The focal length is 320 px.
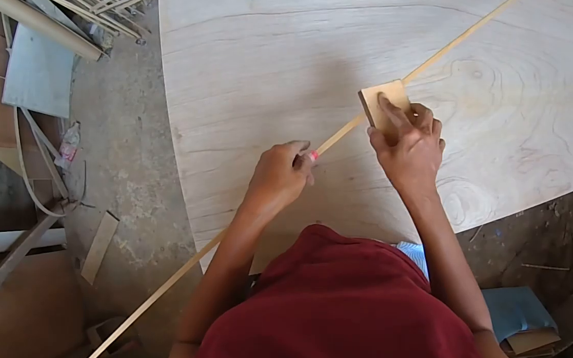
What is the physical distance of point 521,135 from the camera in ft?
1.733

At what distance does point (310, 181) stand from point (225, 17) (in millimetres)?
401

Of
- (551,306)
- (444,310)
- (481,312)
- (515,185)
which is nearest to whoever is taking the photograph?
(444,310)

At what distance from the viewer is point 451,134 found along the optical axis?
0.542 m

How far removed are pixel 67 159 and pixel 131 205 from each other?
0.473 metres

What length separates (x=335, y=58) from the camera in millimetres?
554

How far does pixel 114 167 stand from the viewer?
134.8cm

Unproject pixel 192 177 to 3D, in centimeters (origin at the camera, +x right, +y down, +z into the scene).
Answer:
(-16.6, -0.5, 54.5)

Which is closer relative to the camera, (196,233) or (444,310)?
(444,310)

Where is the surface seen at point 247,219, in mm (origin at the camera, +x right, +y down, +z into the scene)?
(-41, 43, 330)

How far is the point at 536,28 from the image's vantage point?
54.4 cm

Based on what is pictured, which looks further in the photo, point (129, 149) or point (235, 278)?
point (129, 149)

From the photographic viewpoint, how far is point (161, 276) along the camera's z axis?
1.319 m

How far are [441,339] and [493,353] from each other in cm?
12.9

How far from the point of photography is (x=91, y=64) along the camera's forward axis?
4.534 ft

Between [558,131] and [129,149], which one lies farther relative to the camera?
[129,149]

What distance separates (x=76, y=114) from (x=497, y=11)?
179.6 cm

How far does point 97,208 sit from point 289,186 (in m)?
1.356

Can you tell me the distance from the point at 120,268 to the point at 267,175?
4.307 ft

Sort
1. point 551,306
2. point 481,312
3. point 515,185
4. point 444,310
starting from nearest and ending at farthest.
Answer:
1. point 444,310
2. point 481,312
3. point 515,185
4. point 551,306

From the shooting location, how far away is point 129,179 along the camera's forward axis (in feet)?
4.383

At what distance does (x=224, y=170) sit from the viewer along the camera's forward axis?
0.545 m

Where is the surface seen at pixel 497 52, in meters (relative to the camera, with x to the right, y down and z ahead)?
(0.461, -0.298, 0.550)
